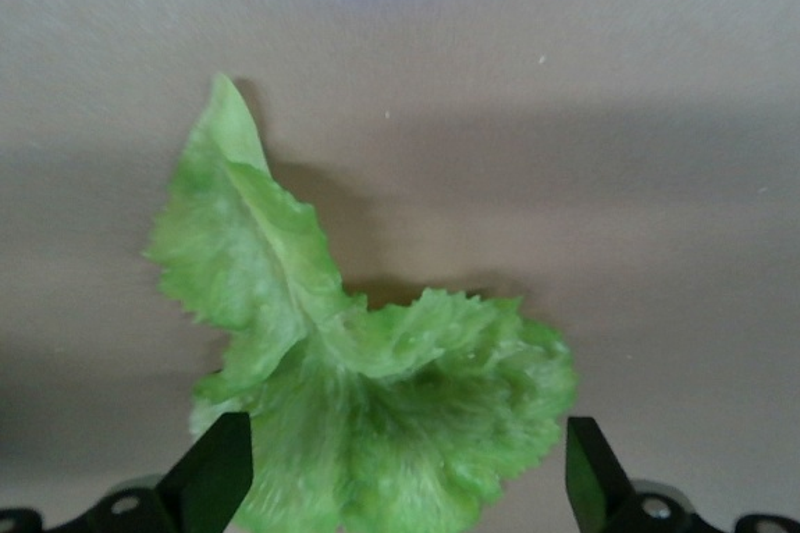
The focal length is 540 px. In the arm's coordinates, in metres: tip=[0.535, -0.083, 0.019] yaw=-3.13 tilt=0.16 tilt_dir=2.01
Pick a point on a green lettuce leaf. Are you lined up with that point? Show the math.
Green lettuce leaf: at (397, 414)
Spot straight below the gripper: (412, 394)
Error right in the picture ≈ -0.005 m
Error up in the picture ≈ -0.007 m
Picture right, in the arm's axes = (cos(yaw), sin(yaw)) = (cos(-3.13), sin(-3.13)) = (-1.000, -0.012)
Picture up, in the arm's axes = (-sin(yaw), cos(yaw)) = (0.012, -1.000)
Move = error right × picture right + error up × picture up = -0.005 × (-1.000, -0.012) + (-0.007) × (0.012, -1.000) = (0.005, 0.007) m
Target = tip + move = (0.535, -0.083) + (0.005, 0.007) = (0.540, -0.076) m
Length of the move = √(0.005² + 0.007²) = 0.009 m
Lined up (within 0.02 m)? 0.009 < 0.02, so yes
